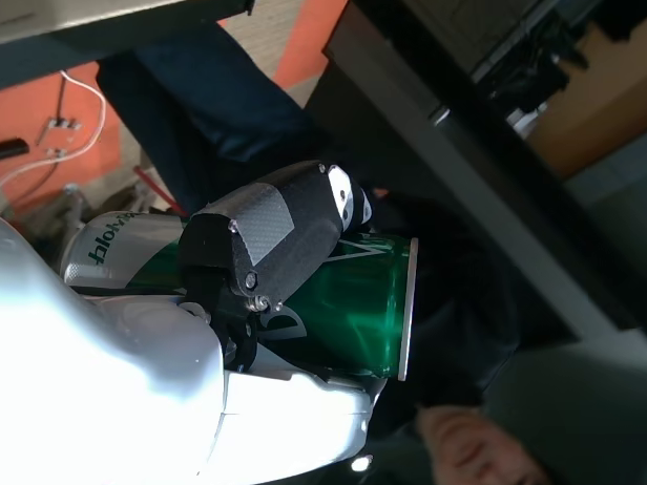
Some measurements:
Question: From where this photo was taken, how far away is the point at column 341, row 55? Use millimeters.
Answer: 3048 millimeters

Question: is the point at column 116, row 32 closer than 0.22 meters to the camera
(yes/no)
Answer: no

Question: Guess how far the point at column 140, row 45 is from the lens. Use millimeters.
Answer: 468 millimeters

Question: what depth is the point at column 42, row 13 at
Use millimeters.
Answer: 262 millimeters

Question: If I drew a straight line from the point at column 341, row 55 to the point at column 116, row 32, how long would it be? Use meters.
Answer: 2.89 meters

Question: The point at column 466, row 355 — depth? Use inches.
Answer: 26 inches

